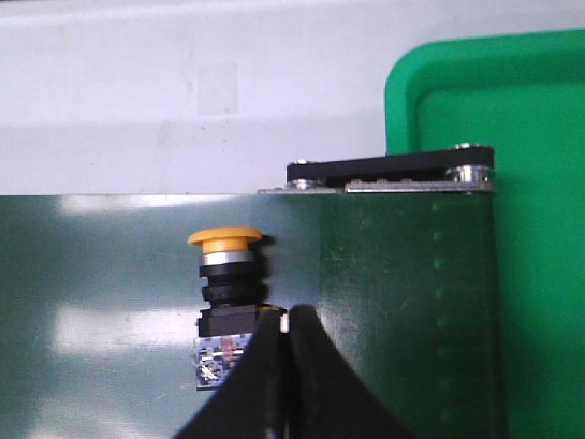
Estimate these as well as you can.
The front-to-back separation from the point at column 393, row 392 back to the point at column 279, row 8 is 13.2 cm.
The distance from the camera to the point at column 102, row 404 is 27.9 cm.
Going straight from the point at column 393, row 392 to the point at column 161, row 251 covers 14.2 cm.
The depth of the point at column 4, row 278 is 30.0 cm.
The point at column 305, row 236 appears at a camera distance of 28.4 cm.
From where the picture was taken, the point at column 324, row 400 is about 7.7 cm away.
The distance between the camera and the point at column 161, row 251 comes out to 29.2 cm.
